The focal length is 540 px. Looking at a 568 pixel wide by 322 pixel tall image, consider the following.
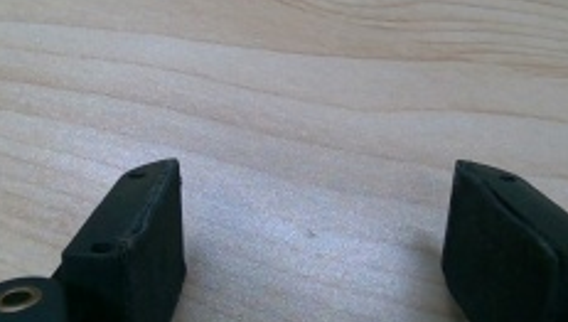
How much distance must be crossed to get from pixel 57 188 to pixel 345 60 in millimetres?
75

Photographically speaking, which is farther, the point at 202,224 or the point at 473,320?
the point at 202,224

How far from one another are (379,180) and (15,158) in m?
0.082

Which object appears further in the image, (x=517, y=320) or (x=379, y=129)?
(x=379, y=129)

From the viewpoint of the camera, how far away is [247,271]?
0.107 meters

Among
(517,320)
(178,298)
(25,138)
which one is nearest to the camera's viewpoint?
(517,320)

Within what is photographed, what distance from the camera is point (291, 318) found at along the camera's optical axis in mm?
102

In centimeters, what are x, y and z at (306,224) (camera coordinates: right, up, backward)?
(0.5, -1.4, -11.3)

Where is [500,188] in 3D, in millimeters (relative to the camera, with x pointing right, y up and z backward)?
(33, -4, -83)

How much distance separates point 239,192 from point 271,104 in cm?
2.5

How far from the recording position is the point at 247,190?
0.117 metres

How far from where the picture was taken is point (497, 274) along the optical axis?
0.078 meters

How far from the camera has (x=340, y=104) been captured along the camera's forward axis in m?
0.129

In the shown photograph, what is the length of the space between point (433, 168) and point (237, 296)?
5.2 cm

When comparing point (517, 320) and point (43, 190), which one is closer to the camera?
point (517, 320)

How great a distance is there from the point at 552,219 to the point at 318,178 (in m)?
0.054

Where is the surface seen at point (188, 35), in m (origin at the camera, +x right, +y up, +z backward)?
(-0.025, 0.033, -0.140)

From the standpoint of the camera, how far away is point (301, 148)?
0.402 ft

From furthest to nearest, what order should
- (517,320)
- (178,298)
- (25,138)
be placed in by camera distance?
(25,138)
(178,298)
(517,320)

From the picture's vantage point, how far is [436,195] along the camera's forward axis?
4.61 inches

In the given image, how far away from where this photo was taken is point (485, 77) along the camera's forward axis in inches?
5.32

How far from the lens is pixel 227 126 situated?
0.125 meters

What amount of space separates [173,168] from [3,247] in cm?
4.7
